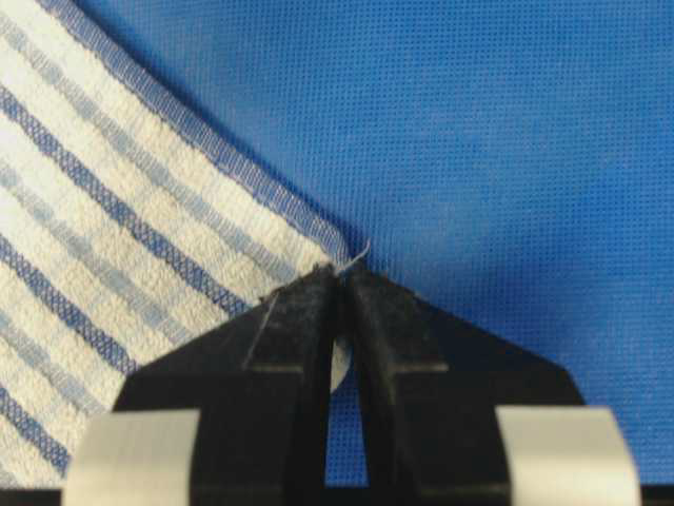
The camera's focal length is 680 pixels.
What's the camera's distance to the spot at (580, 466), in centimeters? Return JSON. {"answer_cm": 7.8}
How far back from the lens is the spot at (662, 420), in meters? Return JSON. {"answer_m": 0.163}
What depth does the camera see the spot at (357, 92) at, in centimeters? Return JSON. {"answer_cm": 17.4}
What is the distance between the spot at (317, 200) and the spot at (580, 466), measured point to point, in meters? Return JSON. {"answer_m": 0.107}
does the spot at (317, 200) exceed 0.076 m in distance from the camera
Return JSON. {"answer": true}
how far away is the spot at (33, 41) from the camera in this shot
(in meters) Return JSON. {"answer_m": 0.179}
